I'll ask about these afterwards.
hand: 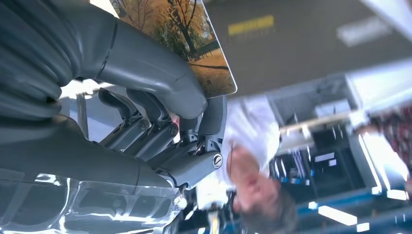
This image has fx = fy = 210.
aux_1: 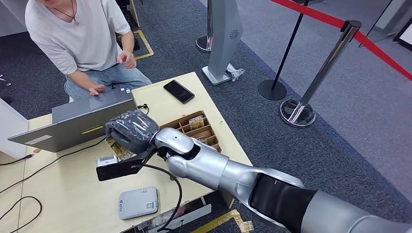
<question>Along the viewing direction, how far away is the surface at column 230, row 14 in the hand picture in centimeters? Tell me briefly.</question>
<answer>Approximately 36.5cm.</answer>
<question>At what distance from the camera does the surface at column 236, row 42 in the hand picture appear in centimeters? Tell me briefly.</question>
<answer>Estimated at 33.9cm.</answer>
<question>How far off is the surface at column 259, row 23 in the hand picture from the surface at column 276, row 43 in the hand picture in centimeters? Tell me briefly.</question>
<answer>Around 4.8cm, point to point.</answer>
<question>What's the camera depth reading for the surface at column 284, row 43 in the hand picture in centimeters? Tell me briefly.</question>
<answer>33.2cm or so.</answer>
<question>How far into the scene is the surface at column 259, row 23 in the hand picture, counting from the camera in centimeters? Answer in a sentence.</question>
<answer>Its depth is about 35.0cm.</answer>
